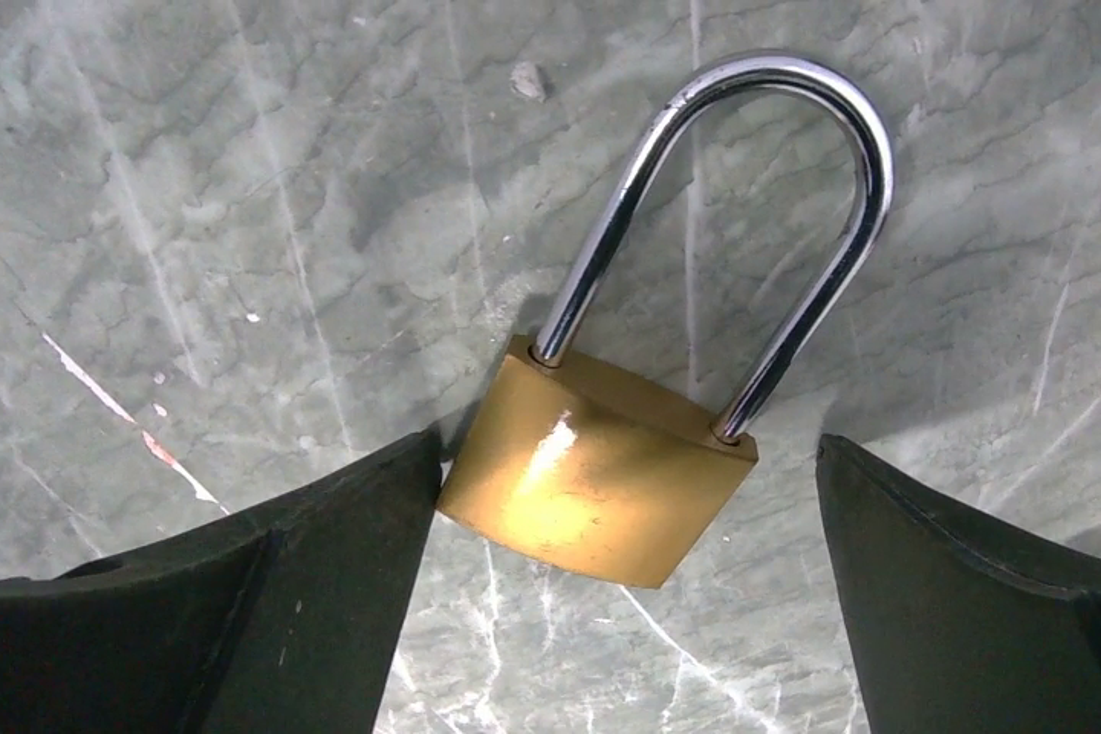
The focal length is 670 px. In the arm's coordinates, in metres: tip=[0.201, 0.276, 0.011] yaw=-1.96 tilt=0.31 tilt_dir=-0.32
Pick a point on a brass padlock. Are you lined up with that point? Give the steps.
Brass padlock: pixel (600, 467)
Going straight down, the gripper lands at: (625, 447)
Error right in the picture ≈ -0.005 m
Error up in the picture ≈ 0.006 m (measured parallel to the ground, though from here the point appears below the landing spot)
Picture right, in the arm's axes = (cos(yaw), sin(yaw)) = (cos(-1.96), sin(-1.96)) = (-0.379, -0.925)
Picture up, in the arm's axes = (-sin(yaw), cos(yaw)) = (0.925, -0.379)
Move = error right × picture right + error up × picture up = -0.005 × (-0.379, -0.925) + 0.006 × (0.925, -0.379) = (0.007, 0.002) m
Target = tip + move = (0.201, 0.276) + (0.007, 0.002) = (0.208, 0.278) m
Distance to move = √(0.007² + 0.002²) = 0.007 m
Lined up (within 0.02 m)? 0.007 < 0.02, so yes
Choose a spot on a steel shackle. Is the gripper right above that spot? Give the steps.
Steel shackle: pixel (762, 69)
Going straight down, the gripper lands at: (625, 447)
Error right in the picture ≈ 0.025 m
Error up in the picture ≈ 0.078 m
Picture right, in the arm's axes = (cos(yaw), sin(yaw)) = (cos(-1.96), sin(-1.96)) = (-0.379, -0.925)
Picture up, in the arm's axes = (-sin(yaw), cos(yaw)) = (0.925, -0.379)
Move = error right × picture right + error up × picture up = 0.025 × (-0.379, -0.925) + 0.078 × (0.925, -0.379) = (0.063, -0.053) m
Target = tip + move = (0.201, 0.276) + (0.063, -0.053) = (0.264, 0.223) m
Distance to move = √(0.063² + (-0.053)²) = 0.082 m
Lined up (within 0.02 m)? 0.082 ≥ 0.02, so no
